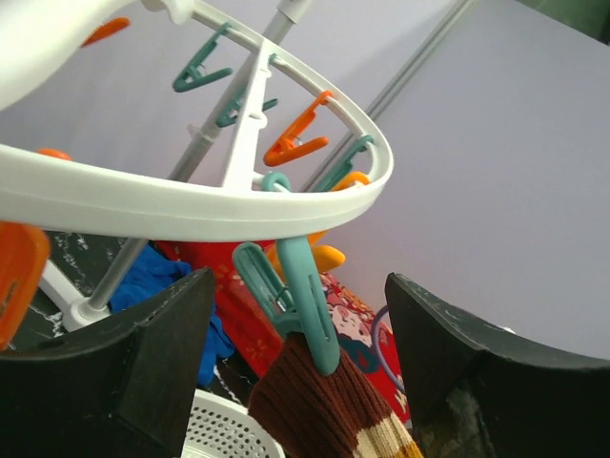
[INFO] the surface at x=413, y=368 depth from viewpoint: 0.115 metres
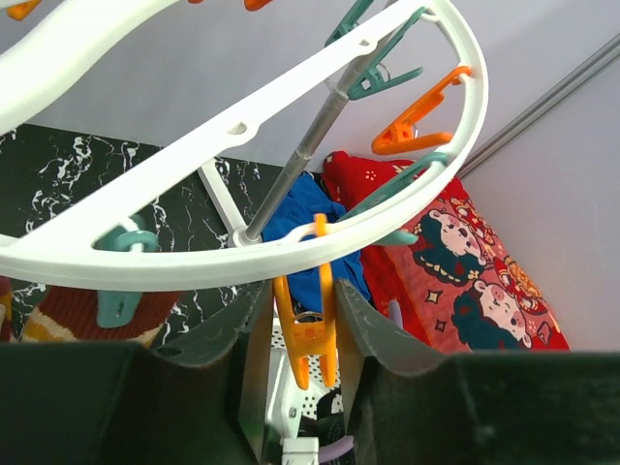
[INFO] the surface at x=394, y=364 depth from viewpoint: 0.067 metres
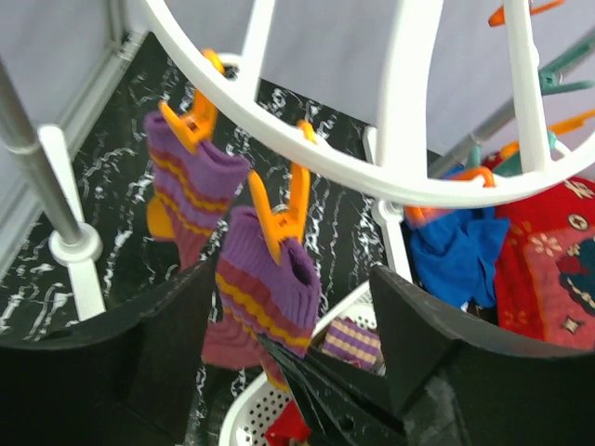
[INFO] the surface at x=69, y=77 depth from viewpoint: 0.570 metres
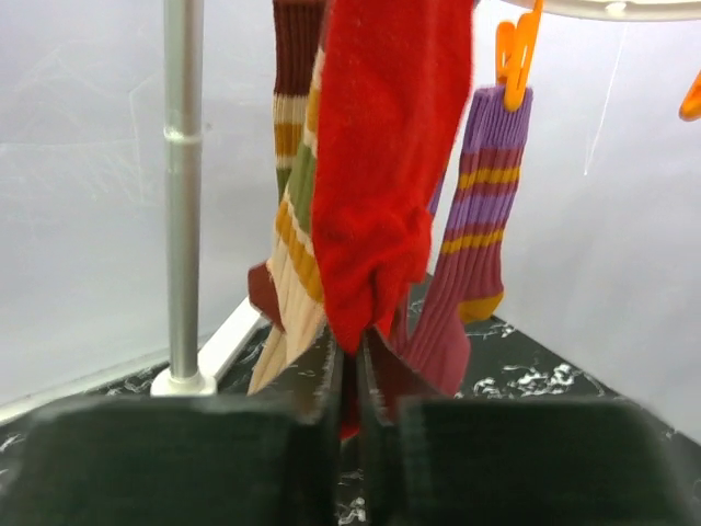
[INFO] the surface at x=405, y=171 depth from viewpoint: 0.120 metres
